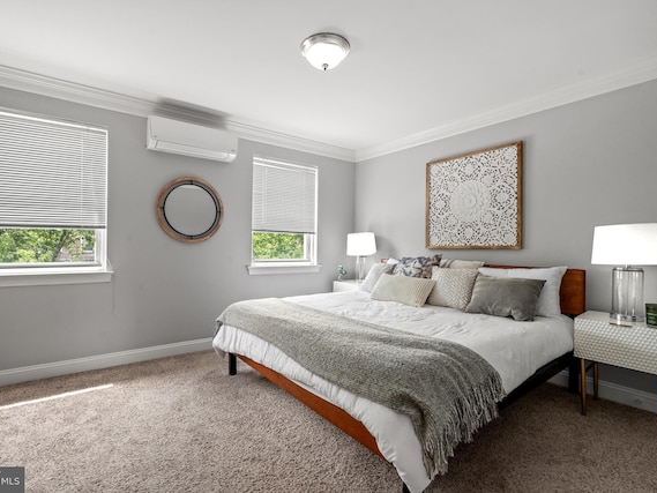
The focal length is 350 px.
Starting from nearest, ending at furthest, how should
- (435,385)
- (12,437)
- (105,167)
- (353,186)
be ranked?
(435,385) < (12,437) < (105,167) < (353,186)

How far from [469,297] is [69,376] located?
347 centimetres

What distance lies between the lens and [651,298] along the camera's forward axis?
2608 mm

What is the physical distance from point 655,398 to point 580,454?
3.52 ft

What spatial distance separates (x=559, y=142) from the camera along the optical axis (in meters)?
3.06

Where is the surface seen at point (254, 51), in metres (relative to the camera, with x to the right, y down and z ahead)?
(-0.52, -1.38, 2.43)

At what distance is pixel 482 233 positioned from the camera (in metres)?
3.56

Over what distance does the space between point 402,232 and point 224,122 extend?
8.03ft

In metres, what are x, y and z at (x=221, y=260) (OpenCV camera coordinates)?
(-1.20, 0.15, 3.81)

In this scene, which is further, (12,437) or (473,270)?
(473,270)

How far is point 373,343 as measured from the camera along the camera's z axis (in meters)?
1.90

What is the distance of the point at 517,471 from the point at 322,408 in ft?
3.43

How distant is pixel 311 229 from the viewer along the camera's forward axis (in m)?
4.61

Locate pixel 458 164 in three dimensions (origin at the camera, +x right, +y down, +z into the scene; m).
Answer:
(1.38, -0.87, 3.73)

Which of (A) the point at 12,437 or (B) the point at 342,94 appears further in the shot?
(B) the point at 342,94

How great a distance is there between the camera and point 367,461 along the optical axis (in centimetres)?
186

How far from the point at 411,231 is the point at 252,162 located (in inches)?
81.8

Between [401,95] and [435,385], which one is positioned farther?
[401,95]

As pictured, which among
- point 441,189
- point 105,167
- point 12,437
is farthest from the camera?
point 441,189

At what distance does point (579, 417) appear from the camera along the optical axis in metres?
2.45

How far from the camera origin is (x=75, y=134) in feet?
9.71

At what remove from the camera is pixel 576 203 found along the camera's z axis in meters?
2.97

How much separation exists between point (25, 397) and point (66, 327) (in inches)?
24.0
